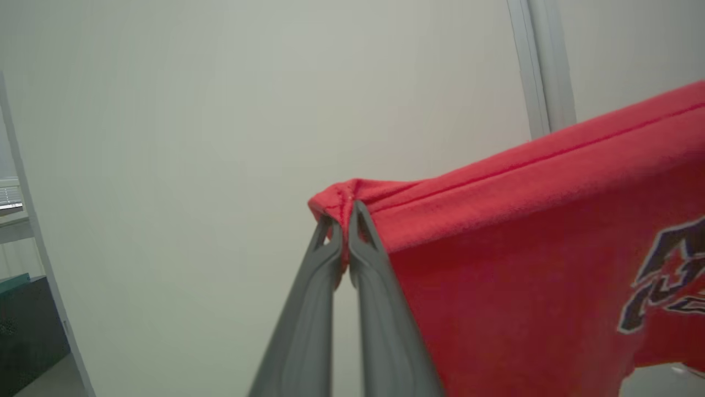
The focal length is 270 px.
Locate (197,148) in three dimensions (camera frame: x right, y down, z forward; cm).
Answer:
(-26.6, -7.5, 46.3)

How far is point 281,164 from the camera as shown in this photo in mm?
451

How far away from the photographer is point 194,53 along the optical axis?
446 mm

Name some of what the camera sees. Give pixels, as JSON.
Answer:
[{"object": "dark cabinet", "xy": [27, 325]}, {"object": "garment", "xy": [523, 243]}]

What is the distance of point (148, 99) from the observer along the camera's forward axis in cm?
46.2

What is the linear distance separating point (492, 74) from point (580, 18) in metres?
0.145

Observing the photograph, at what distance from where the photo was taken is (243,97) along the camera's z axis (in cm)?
44.6

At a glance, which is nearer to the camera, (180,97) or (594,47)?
(594,47)

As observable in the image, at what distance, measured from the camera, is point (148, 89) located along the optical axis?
460 mm

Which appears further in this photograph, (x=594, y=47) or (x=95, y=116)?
(x=95, y=116)

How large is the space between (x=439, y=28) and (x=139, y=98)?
0.519 meters

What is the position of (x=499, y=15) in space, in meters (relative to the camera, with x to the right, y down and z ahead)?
(0.223, -0.265, 0.394)

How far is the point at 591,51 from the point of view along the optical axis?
1.241 ft

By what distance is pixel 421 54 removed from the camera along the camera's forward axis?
0.412m

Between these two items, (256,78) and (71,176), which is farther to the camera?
(71,176)

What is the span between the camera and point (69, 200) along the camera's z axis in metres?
0.498

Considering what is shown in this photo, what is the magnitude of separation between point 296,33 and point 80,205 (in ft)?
1.707

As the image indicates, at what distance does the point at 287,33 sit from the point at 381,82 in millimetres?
172
